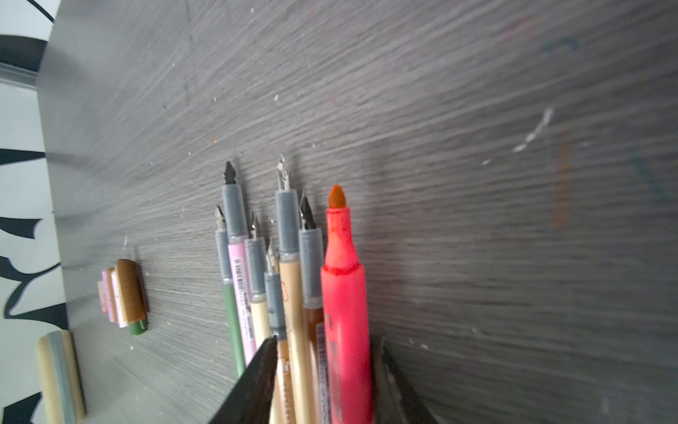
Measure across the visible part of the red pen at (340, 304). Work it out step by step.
Real span ≈ 1.5 cm
Edges: (323, 306), (366, 303)
Span in pixels = √((366 - 323)² + (306 - 303)²) = 43 px
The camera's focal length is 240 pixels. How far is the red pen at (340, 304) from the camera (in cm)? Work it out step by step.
Distance = focal length · real span / span in pixels = 240 · 1.5 / 43 = 8.4 cm
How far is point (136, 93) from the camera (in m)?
0.21
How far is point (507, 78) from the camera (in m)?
0.07
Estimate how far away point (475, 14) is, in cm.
7.0
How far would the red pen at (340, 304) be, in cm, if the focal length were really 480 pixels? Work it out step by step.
Distance = focal length · real span / span in pixels = 480 · 1.5 / 43 = 16.7 cm
